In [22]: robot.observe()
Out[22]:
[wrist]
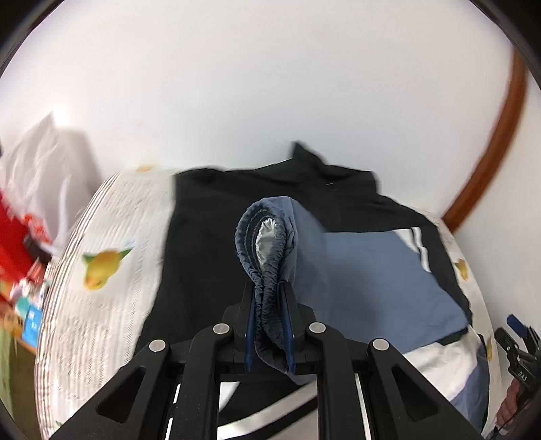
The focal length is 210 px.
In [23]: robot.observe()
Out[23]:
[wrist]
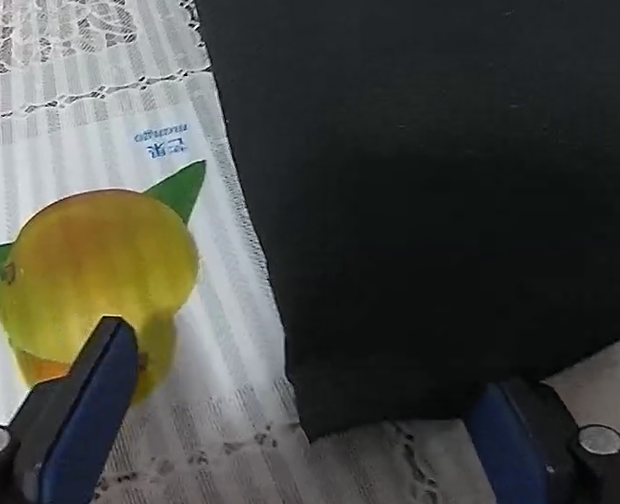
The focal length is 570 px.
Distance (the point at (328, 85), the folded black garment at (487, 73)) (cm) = 4
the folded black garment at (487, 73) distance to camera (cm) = 13
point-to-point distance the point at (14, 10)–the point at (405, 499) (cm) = 21
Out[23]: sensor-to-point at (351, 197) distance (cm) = 12
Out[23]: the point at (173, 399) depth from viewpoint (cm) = 12
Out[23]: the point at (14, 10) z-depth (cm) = 19
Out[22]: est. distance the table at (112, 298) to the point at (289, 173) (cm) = 32
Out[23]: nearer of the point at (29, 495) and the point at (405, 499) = point at (29, 495)
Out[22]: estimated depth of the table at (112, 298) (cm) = 18
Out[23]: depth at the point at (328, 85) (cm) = 13
